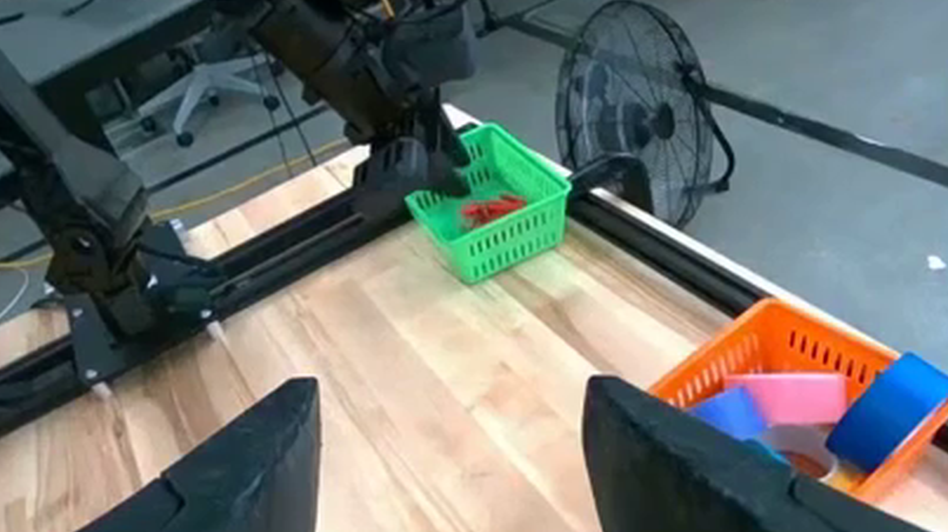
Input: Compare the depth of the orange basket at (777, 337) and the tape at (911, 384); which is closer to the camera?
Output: the tape
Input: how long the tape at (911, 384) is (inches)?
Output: 2.2 inches
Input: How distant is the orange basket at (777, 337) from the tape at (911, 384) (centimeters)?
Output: 10.0 centimeters
